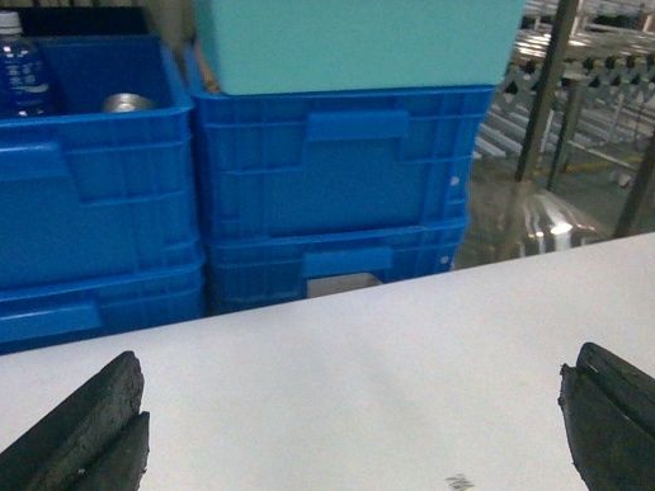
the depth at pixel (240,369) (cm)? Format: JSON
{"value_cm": 45.8}
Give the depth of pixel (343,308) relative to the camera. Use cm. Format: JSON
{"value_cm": 54.3}
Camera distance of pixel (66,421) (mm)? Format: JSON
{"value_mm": 78}
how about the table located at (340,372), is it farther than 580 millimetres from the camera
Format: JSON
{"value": false}
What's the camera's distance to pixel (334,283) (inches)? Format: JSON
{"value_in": 24.2}
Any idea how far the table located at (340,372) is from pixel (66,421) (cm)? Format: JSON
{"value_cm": 39.8}
